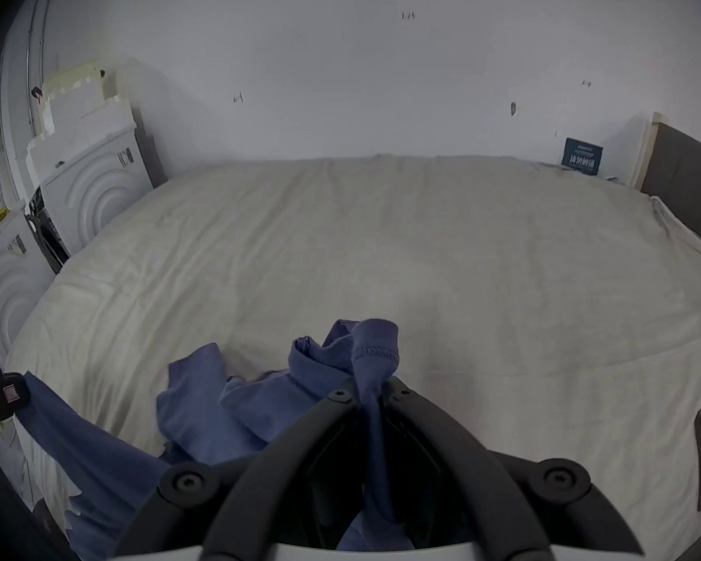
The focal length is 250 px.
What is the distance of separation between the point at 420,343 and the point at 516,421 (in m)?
0.12

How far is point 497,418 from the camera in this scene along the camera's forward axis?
0.18m

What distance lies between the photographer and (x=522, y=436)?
0.16 meters

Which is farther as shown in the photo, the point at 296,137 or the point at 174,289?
the point at 296,137

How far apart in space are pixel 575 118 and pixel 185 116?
1.55 m

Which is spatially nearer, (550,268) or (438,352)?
(438,352)

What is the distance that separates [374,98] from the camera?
67.4 cm

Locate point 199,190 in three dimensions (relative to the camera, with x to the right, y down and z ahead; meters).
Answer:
(-0.499, -0.283, 0.705)

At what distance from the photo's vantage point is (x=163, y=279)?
38.2cm

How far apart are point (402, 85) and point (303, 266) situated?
0.68m

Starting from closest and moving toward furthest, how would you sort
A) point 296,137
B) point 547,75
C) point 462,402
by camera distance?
point 462,402, point 547,75, point 296,137

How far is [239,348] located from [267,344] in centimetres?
3.6

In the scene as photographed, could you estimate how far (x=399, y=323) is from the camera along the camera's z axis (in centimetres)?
26.9

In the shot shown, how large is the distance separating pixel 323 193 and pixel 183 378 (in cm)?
44.8

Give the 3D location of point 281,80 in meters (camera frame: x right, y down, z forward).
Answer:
(-0.261, -0.687, 0.683)

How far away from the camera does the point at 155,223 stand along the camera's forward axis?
574mm

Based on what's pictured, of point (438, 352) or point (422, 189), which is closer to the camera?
point (438, 352)

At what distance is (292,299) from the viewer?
31.5 centimetres

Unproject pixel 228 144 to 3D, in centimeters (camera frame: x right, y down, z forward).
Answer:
(-52.9, -56.0, 89.5)

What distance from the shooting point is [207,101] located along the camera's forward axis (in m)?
0.77

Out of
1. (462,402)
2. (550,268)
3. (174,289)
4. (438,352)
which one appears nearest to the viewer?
(462,402)

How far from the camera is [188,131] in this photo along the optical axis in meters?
0.88

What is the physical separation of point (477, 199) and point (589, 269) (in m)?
0.26
